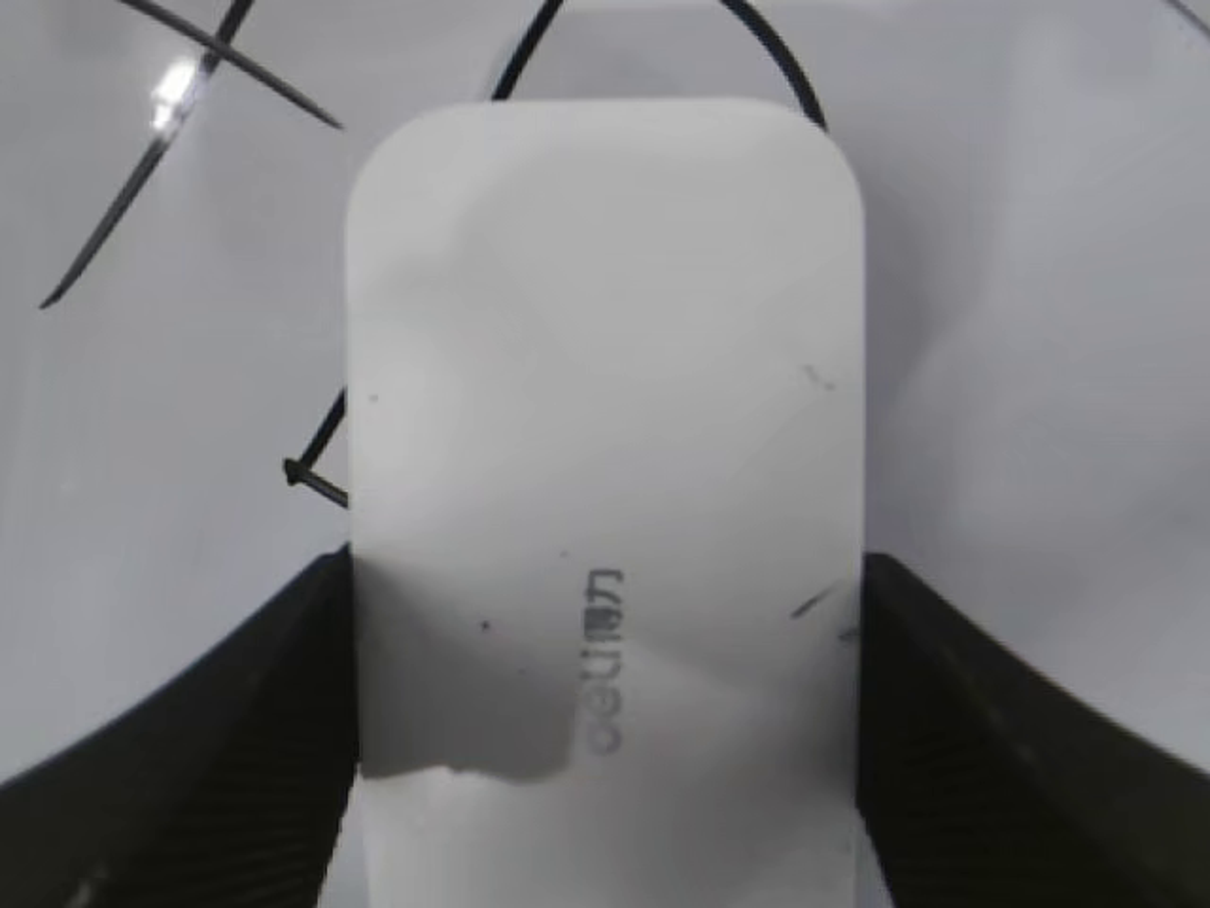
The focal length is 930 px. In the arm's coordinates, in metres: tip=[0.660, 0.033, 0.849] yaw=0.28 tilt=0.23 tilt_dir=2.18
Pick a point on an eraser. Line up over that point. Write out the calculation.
Eraser: pixel (607, 417)
Spot straight below the gripper: (600, 614)
Error right in the picture ≈ 0.002 m
Error up in the picture ≈ 0.029 m
Picture right, in the arm's axes = (cos(yaw), sin(yaw)) = (cos(0.28), sin(0.28)) = (0.961, 0.276)
Picture up, in the arm's axes = (-sin(yaw), cos(yaw)) = (-0.276, 0.961)
Move = error right × picture right + error up × picture up = 0.002 × (0.961, 0.276) + 0.029 × (-0.276, 0.961) = (-0.006, 0.028) m
Target = tip + move = (0.660, 0.033) + (-0.006, 0.028) = (0.654, 0.061) m
Length of the move = √((-0.006)² + 0.028²) = 0.029 m
Already lined up (within 0.02 m)? 0.029 ≥ 0.02, so no
